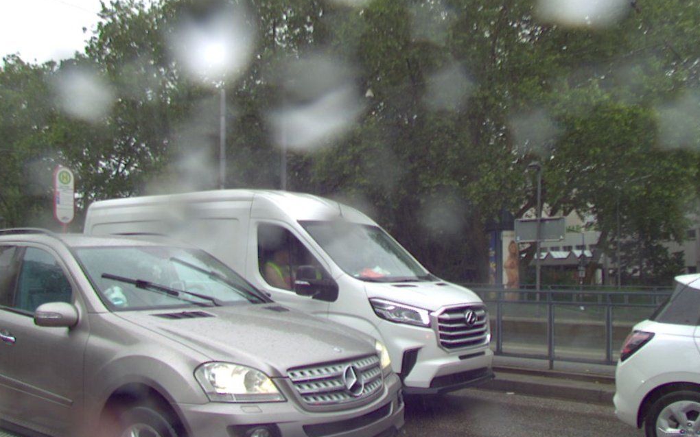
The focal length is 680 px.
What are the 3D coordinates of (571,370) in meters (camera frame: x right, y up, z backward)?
(2.73, -1.85, -8.68)

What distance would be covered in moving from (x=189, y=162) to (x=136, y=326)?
3971 centimetres

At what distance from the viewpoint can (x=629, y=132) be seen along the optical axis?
31661 millimetres

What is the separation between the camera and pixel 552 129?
38.7m

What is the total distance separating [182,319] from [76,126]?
4390cm

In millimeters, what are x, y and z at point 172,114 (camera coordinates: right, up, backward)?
(-11931, 6735, -45330)

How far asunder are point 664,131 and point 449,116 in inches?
382

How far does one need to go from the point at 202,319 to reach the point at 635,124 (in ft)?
109

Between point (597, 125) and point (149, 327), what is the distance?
29.3m

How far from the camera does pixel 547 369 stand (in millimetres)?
8840

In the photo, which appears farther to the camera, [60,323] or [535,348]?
[535,348]

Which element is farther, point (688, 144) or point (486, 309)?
point (688, 144)

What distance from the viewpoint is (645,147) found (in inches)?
1263

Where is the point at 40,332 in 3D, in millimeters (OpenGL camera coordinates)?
(-1998, -712, -4228)

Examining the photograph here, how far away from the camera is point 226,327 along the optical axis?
3943 millimetres

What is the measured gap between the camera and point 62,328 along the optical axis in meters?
4.14

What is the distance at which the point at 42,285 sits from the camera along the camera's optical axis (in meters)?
4.35

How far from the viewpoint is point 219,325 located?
157 inches

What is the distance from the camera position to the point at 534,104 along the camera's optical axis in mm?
33201

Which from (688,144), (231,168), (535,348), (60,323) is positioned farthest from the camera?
(231,168)

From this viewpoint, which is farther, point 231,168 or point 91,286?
point 231,168

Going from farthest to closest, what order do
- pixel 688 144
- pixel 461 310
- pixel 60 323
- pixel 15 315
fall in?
pixel 688 144 > pixel 461 310 > pixel 15 315 > pixel 60 323

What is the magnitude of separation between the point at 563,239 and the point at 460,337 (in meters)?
14.7
